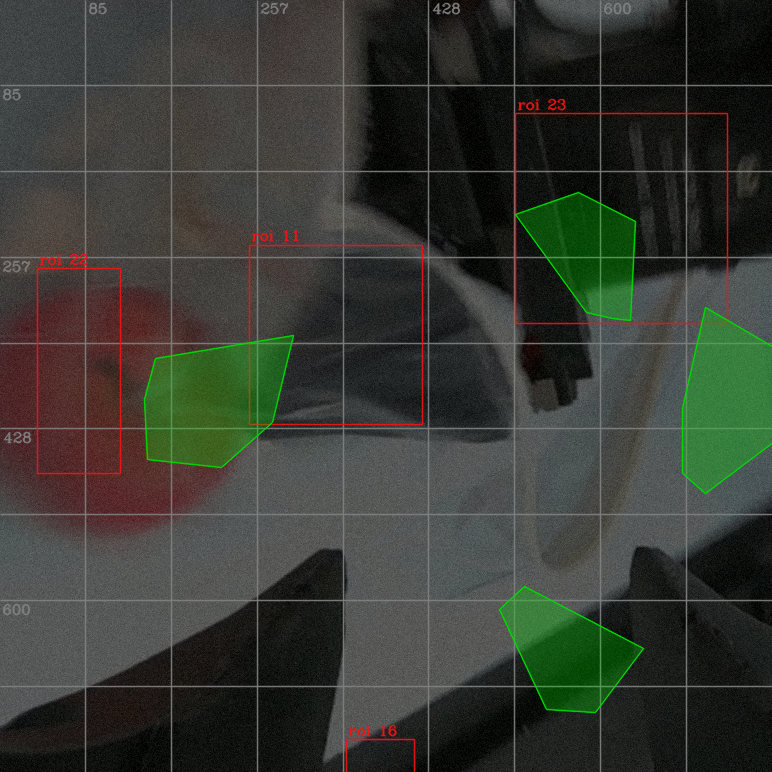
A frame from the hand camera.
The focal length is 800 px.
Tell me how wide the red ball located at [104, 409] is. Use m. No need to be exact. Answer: 0.08
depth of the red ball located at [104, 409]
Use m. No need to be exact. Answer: 0.28
